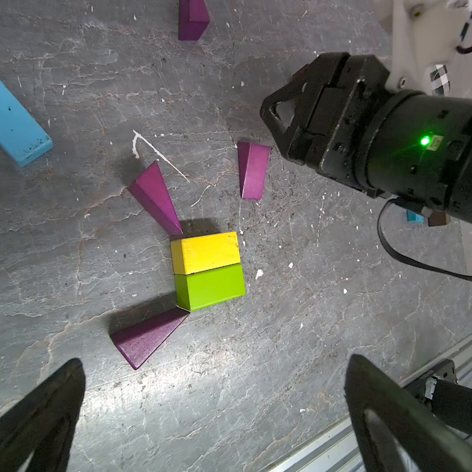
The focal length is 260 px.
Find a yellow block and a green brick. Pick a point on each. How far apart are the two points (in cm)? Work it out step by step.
Yellow block: pixel (212, 251), depth ≈ 24.3 cm
Green brick: pixel (209, 287), depth ≈ 23.7 cm
Gap in the image plane ≈ 3.0 cm
Depth gap = 24.3 - 23.7 = 0.6 cm
Distance = √(gap in the image plane² + depth gap²) = √(3.0² + 0.6²) = 3.1 cm
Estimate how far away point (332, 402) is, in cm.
34.2
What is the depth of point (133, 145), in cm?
24.5
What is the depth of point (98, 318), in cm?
21.7
